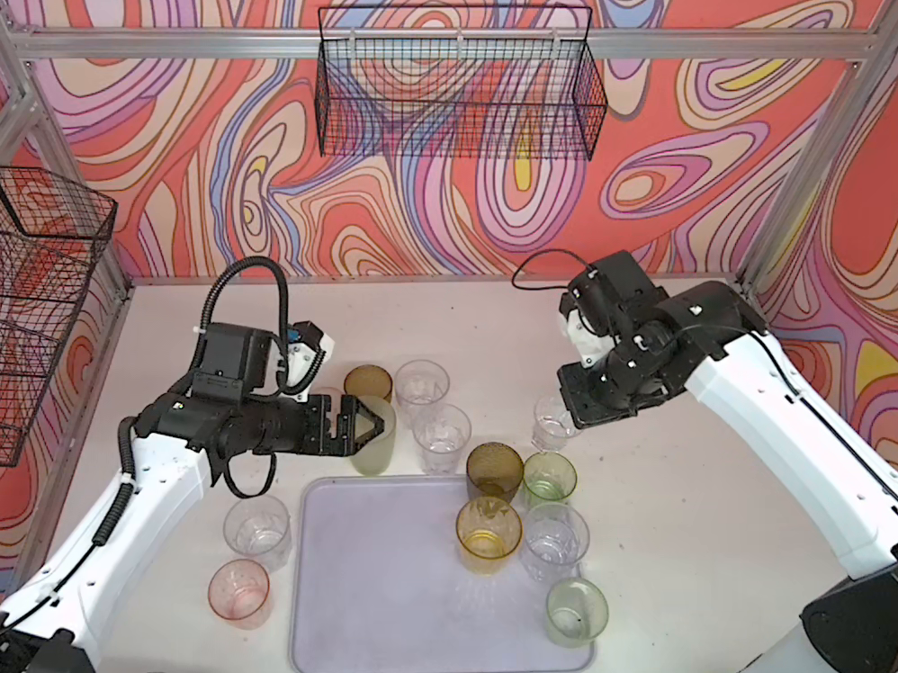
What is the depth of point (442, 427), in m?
0.990
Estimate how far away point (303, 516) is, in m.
0.928
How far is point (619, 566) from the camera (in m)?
0.910
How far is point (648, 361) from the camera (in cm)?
54.6
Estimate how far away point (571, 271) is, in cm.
125.9
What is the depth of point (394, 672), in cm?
81.0
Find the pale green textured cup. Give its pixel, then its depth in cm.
(577, 608), 84.7 cm
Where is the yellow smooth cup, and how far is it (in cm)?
(488, 530), 91.6 cm
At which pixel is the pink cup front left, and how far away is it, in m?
(239, 591), 0.860 m
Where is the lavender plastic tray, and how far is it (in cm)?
(383, 586), 87.0 cm
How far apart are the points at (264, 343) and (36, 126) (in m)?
0.597
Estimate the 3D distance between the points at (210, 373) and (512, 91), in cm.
64.2
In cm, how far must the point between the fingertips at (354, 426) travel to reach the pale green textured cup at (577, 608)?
37.3
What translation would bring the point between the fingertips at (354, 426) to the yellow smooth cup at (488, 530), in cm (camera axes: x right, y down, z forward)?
17.6, 15.9, 11.2
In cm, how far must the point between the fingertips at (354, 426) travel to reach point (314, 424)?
10.7
